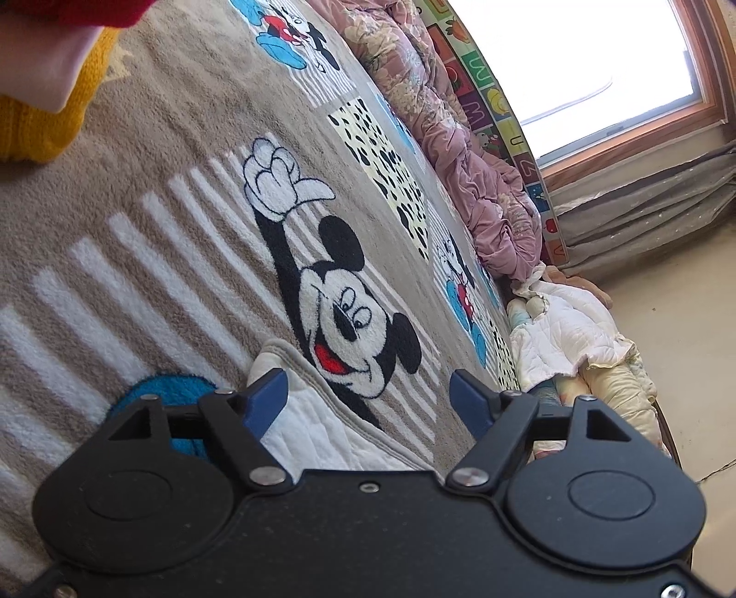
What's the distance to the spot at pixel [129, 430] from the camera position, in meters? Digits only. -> 0.072
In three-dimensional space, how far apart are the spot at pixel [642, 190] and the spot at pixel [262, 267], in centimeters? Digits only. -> 189.7
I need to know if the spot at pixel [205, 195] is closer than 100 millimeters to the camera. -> No.
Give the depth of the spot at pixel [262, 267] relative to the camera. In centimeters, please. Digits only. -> 19.4
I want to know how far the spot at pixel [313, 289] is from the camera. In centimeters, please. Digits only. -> 22.9
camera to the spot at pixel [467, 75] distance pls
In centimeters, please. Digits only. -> 118.2
